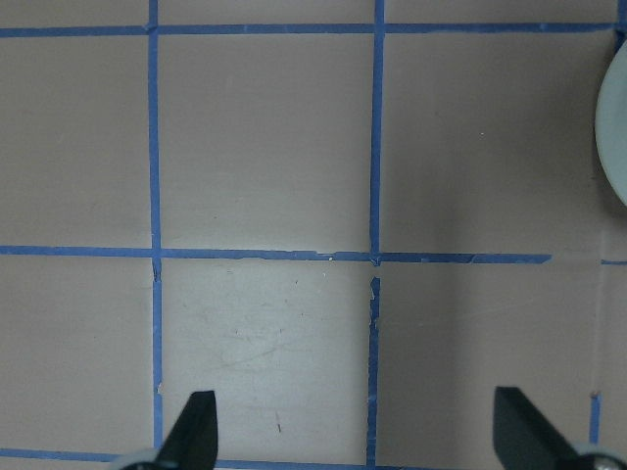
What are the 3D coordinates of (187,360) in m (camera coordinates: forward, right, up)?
(0.509, -0.144, -0.139)

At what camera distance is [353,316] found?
0.496 metres

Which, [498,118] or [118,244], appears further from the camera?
[118,244]

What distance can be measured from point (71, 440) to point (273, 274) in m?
0.308

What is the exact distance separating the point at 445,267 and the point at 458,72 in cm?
20.4

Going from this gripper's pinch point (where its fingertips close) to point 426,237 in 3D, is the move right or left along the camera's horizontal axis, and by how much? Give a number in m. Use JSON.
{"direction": "right", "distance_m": 0.106}

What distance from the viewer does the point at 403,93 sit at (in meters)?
0.475

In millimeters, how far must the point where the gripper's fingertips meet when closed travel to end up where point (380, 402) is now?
369

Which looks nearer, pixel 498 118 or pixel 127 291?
pixel 498 118

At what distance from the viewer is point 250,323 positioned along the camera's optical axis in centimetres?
50.2

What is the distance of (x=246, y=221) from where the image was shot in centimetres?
49.4

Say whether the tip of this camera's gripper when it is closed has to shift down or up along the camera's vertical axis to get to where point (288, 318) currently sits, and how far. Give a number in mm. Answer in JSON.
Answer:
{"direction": "down", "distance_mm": 33}

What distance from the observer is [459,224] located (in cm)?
48.3

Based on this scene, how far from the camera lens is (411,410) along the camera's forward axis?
1.642ft

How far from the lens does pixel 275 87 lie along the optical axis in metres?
0.481

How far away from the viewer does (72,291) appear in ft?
1.673

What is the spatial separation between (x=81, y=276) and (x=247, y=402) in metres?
0.233

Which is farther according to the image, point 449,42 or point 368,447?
point 368,447

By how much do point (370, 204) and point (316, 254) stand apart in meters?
0.079

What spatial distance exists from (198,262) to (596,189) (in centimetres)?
42.9

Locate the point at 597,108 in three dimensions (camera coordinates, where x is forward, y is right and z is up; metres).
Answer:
(0.449, 0.279, 0.128)

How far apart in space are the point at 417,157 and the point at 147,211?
0.298 metres

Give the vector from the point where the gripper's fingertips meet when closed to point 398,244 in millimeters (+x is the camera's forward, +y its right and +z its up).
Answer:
(327, 76, 49)

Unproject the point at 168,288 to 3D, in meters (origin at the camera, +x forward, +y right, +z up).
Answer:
(0.504, -0.164, -0.057)

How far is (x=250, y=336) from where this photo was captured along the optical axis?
0.503m
